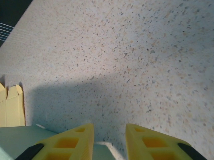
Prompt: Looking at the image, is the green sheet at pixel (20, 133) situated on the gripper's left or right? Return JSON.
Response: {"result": "left"}

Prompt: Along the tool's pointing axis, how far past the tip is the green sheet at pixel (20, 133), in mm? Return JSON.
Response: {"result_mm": 103}

